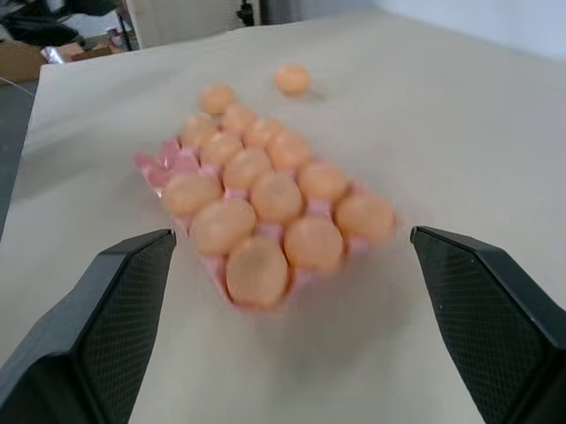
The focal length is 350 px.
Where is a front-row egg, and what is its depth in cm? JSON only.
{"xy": [256, 265], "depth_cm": 22.0}
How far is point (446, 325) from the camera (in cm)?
8.5
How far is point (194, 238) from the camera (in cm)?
24.7
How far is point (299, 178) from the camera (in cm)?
28.9
